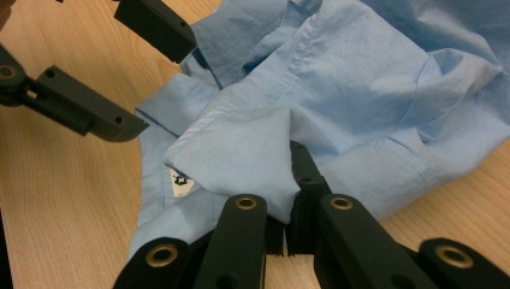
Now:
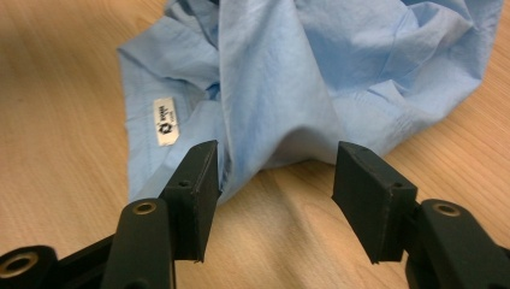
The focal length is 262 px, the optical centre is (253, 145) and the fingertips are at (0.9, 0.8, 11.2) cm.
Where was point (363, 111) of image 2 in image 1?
[383, 160]
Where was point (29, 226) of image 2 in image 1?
[48, 261]
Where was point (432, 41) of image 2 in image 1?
[459, 89]
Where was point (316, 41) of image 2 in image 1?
[332, 86]
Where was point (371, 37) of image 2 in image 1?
[390, 84]
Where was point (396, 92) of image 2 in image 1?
[419, 140]
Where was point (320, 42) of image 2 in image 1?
[336, 88]
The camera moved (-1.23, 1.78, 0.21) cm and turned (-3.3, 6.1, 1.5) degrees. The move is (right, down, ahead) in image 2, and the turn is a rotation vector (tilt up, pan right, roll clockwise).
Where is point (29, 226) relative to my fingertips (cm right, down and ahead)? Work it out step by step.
In image 1: (48, 261)
Lens distortion: small
Without the rotation = (48, 261) rotated by (3.3, -6.1, -1.5) degrees = (8, 259)
Disparity in y = 259 - 226 = 33 px
Pixels from centre = 259 - 145 = 114 px
Depth = (focal length × move down - pixels from centre × move ahead) / disparity = (262 × 1.78 - 114 × 0.21) / 33 = (466.36 - 23.94) / 33 = 442.42 / 33 = 13.4 cm
Right of the camera ≈ -11.6 cm
Down from the camera ≈ 4.2 cm
Offset = (right, down, depth) - fingertips = (-11.6, 4.2, 13.4) - (0.9, 0.8, 11.2) = (-12.5, 3.4, 2.2) cm
Between the fingers? no
